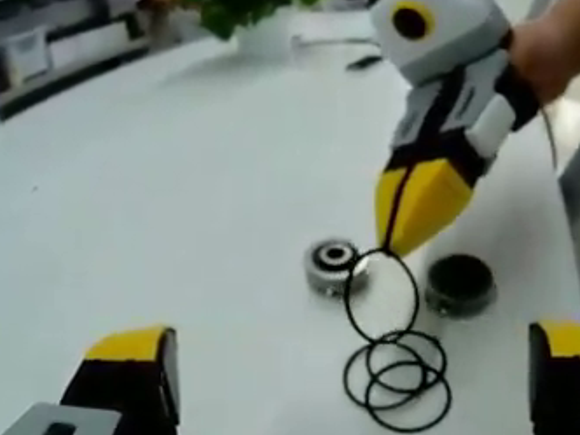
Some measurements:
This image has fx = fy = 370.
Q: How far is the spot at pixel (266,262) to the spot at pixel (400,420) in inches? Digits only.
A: 5.8
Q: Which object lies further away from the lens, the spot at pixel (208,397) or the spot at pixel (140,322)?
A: spot at pixel (140,322)
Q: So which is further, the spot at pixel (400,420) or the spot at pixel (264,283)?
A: spot at pixel (264,283)
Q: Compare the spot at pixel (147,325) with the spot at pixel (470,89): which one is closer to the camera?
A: spot at pixel (470,89)
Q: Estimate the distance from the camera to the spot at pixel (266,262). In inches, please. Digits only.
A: 10.6
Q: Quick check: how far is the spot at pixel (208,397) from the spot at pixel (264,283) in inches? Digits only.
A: 3.6
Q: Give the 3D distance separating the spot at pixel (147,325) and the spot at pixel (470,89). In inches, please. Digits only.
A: 9.9
